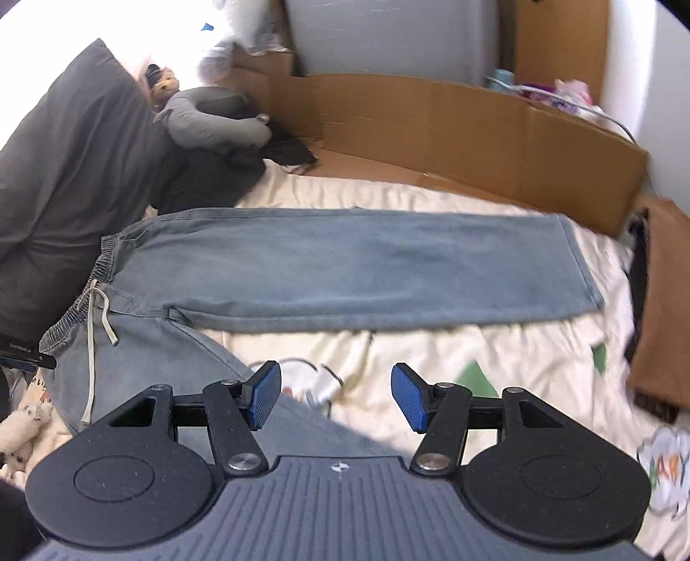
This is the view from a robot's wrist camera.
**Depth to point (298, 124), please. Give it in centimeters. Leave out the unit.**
77.8

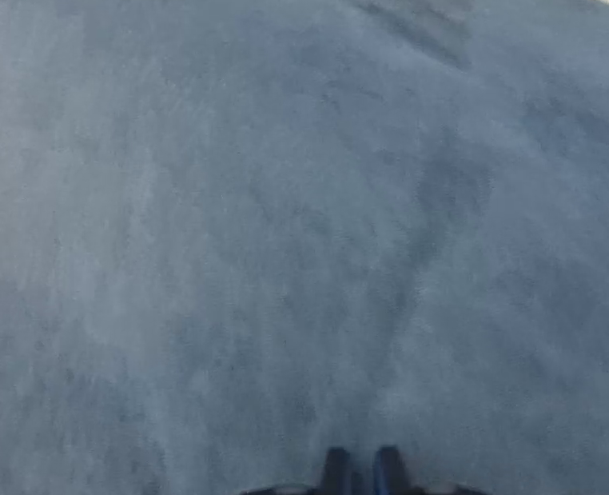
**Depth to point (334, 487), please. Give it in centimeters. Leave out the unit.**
10.6

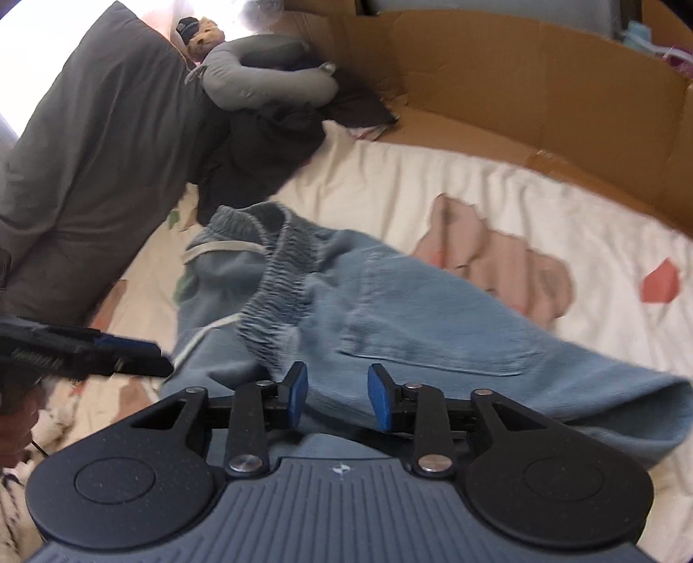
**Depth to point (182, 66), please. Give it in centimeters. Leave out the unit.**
47.9

